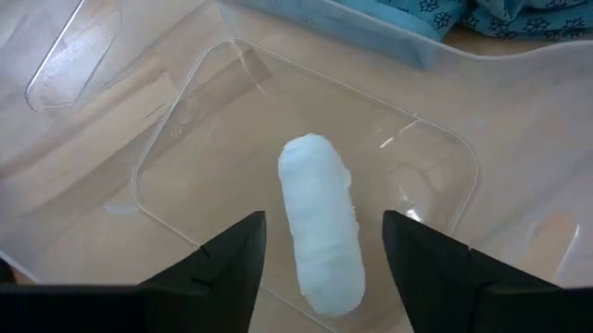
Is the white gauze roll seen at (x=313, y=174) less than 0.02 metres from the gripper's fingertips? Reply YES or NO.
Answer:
NO
